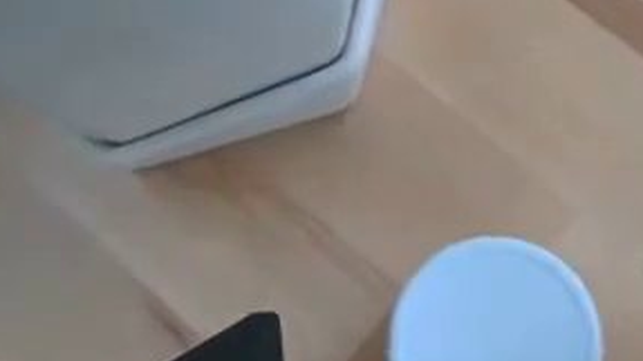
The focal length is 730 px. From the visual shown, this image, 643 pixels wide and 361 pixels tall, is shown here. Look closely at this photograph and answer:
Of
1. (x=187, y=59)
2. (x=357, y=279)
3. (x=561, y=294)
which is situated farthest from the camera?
(x=357, y=279)

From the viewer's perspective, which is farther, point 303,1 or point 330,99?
point 330,99

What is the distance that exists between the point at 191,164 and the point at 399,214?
61mm

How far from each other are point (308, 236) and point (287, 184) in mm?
16

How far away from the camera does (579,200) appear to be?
186mm

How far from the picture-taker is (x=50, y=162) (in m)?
0.222

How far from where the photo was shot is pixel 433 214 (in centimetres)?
19.4

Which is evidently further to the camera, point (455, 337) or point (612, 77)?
point (612, 77)

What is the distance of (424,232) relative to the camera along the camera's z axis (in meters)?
0.194

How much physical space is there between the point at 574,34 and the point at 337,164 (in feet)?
0.245

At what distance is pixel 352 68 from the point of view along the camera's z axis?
183 mm

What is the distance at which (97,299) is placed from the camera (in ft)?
0.692

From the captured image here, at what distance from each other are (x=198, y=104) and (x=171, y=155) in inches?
1.15

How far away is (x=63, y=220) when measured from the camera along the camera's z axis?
0.713 ft

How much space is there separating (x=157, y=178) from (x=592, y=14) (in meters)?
0.129

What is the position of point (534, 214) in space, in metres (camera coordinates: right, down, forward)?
(0.057, 0.009, 0.188)

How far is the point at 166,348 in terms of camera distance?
8.02 inches

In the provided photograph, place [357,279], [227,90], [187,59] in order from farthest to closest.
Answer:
[357,279] → [227,90] → [187,59]

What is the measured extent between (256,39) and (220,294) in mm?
78

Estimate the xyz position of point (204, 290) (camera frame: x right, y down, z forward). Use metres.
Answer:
(-0.031, 0.030, 0.204)

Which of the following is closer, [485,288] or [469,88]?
[485,288]

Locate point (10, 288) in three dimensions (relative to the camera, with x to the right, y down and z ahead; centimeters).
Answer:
(-8.6, 3.0, 21.7)

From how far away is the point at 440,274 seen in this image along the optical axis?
12.0cm
